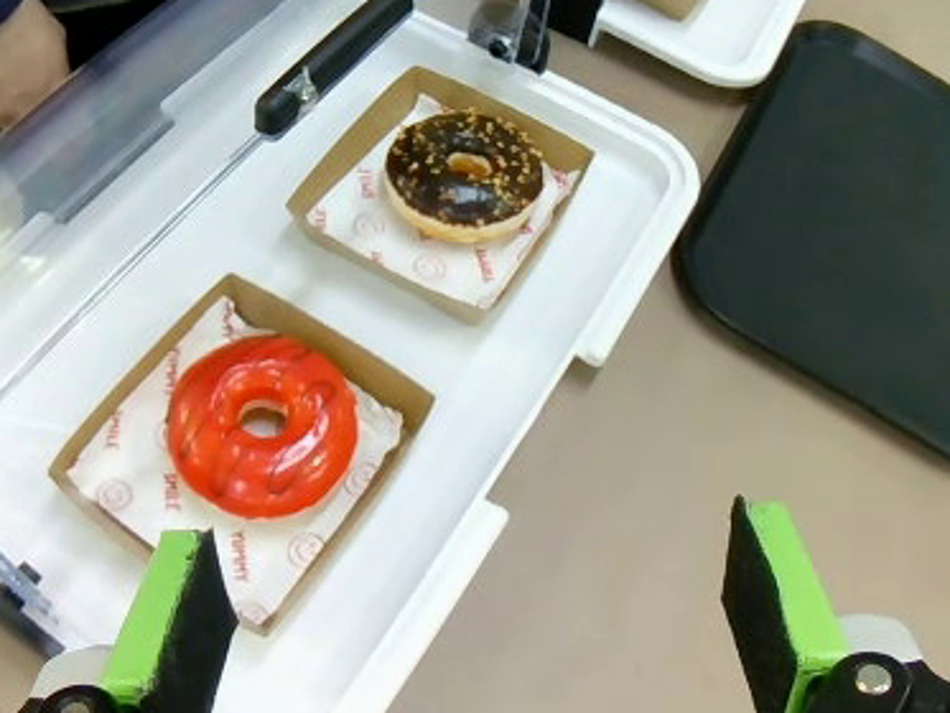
Input: Would a person carrying the donut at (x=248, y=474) over to the black tray at (x=872, y=227) have to move it toward the right or the left side of the photo?
Output: Right
Input: Tell me if the black tray at (x=872, y=227) is up or down from the donut in this photo.
Output: Up
Input: Robot gripper fingers open to 6 cm: is the donut too wide to fit between them? (yes/no)
Output: Yes
